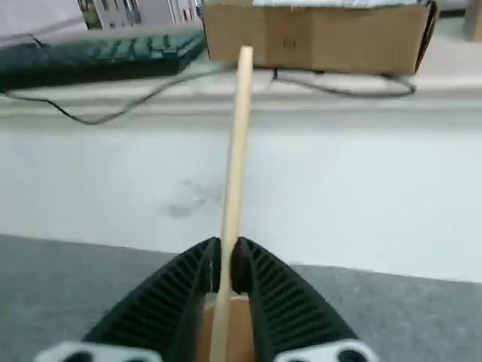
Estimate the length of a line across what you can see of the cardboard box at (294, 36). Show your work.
Physical size ≈ 17.6 cm
Edges: (206, 36), (431, 36)
Size in the image = 431 − 206 = 225 px
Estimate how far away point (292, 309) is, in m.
0.092
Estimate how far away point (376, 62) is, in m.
0.254
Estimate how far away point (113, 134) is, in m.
0.416
